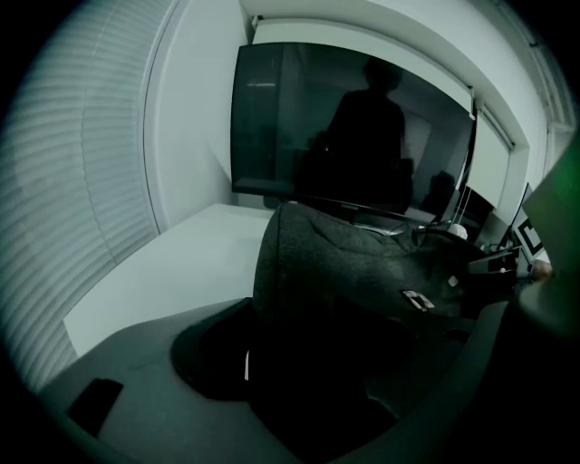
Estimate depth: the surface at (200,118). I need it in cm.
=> 34.4 cm.
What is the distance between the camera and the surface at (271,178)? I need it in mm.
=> Depth: 318 mm.
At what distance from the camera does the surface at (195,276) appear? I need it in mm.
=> It's 214 mm away.
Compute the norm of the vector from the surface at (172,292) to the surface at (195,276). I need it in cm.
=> Around 4.9 cm, point to point.
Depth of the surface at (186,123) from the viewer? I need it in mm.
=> The surface at (186,123) sits about 300 mm away.
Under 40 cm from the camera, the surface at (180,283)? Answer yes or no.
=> yes
